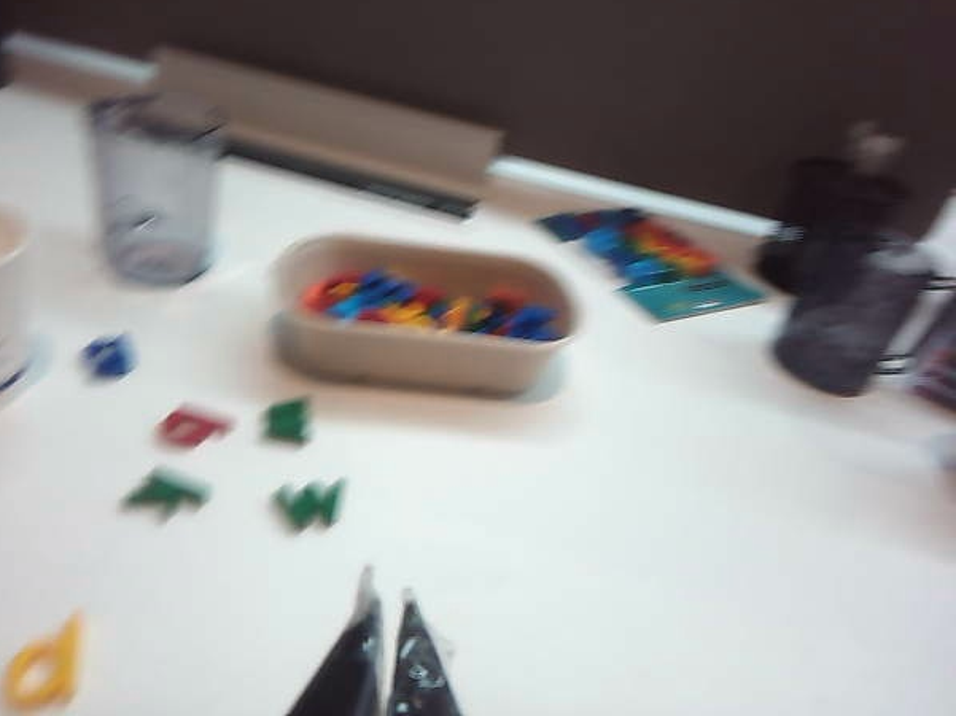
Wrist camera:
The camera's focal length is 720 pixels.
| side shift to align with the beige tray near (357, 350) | left: 5cm |
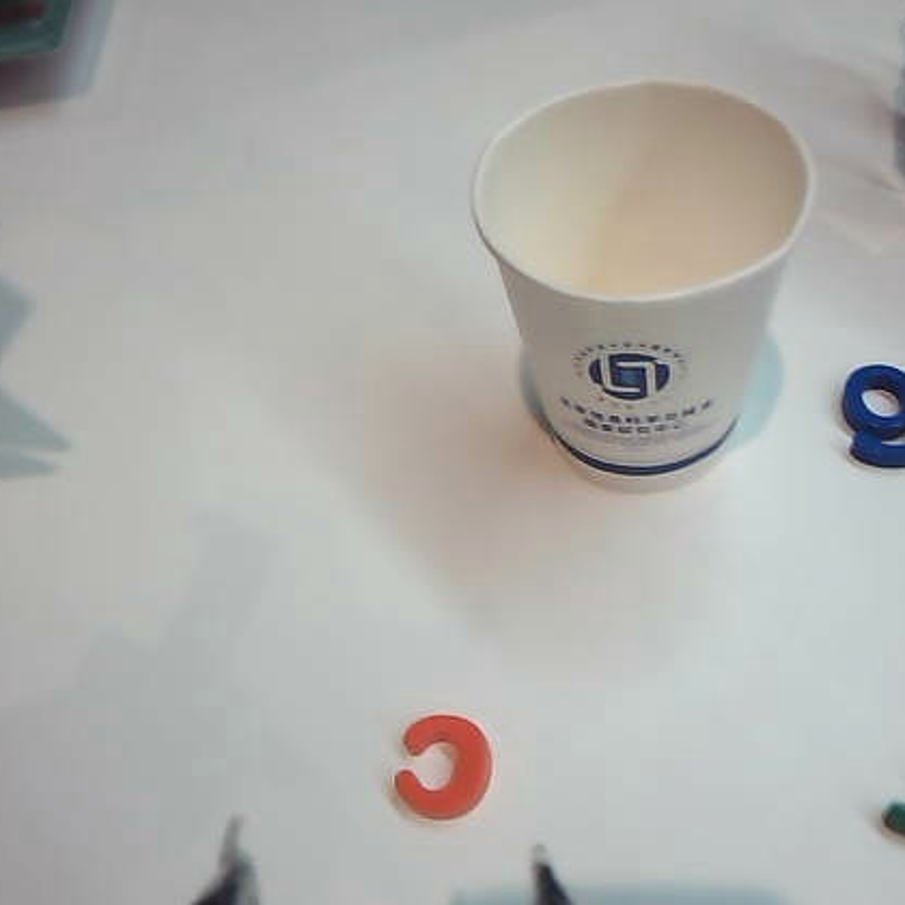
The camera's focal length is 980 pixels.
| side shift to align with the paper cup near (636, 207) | right: 5cm |
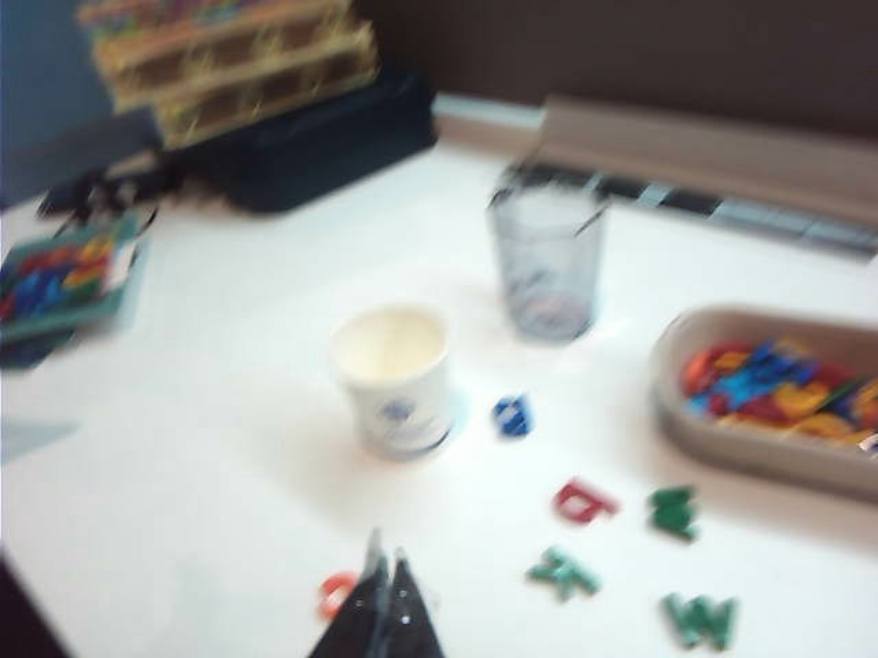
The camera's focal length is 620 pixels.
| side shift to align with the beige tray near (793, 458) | right: 19cm |
